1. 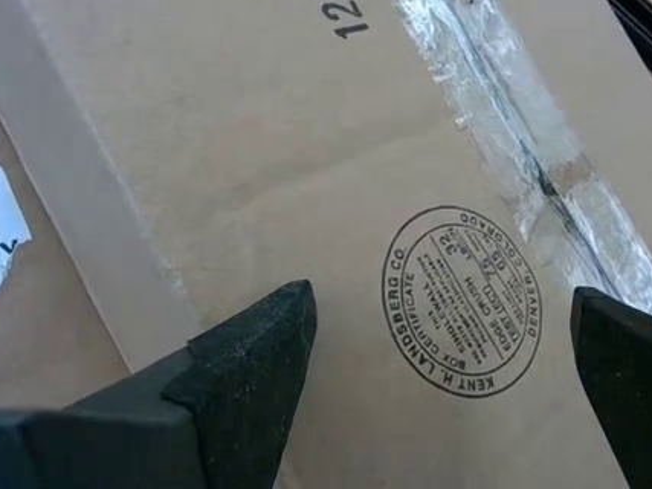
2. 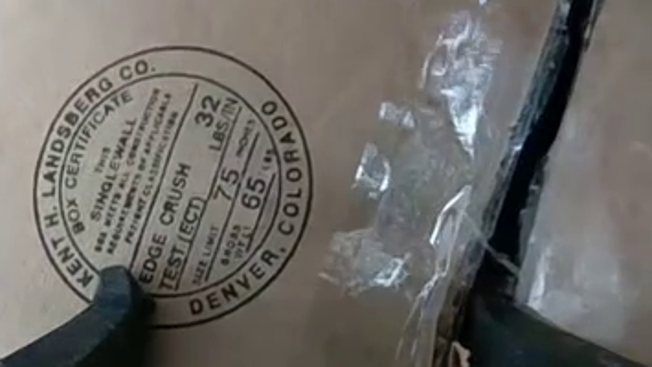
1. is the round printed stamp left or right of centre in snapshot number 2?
left
